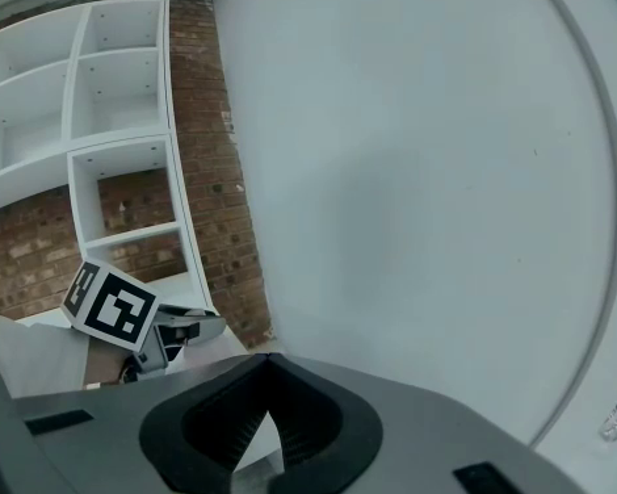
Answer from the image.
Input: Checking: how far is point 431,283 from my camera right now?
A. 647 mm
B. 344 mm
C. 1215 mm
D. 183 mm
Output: B. 344 mm
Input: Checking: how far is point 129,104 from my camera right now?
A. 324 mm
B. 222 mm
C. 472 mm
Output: C. 472 mm
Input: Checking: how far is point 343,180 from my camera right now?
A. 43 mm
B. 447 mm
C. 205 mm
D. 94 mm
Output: B. 447 mm
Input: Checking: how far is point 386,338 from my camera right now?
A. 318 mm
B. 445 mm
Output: B. 445 mm
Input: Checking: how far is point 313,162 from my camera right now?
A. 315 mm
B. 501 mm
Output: B. 501 mm
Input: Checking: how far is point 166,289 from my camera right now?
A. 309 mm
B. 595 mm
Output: B. 595 mm
